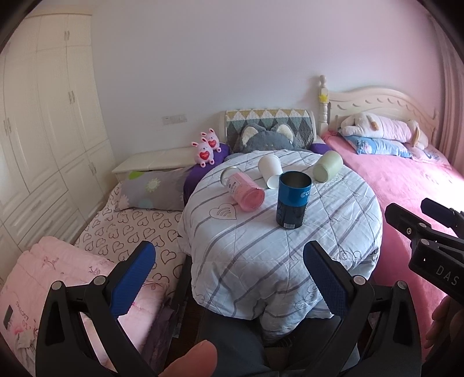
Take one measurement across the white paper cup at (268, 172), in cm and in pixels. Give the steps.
True size ≈ 6.0 cm
Opposite edges: (262, 176), (281, 167)
Size in pixels = √((281 − 262)² + (176 − 167)²) = 21 px
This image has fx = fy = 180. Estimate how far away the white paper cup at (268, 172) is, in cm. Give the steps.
Distance from the camera = focal length × true size ÷ size in pixels = 180 × 6.0 ÷ 21 = 51.4 cm
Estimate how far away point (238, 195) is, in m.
0.407
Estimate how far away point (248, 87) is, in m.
1.263
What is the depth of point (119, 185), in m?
1.399
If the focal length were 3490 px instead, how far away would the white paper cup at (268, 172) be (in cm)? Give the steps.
Distance from the camera = focal length × true size ÷ size in pixels = 3490 × 6.0 ÷ 21 = 997.1 cm
